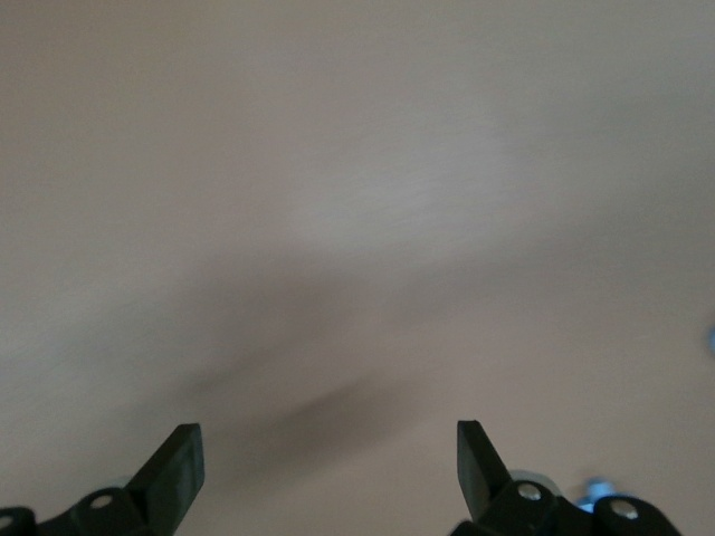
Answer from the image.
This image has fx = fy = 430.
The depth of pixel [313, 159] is 10.2 inches.
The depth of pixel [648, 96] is 10.5 inches.
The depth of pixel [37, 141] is 9.9 inches.
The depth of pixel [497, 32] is 10.2 inches.
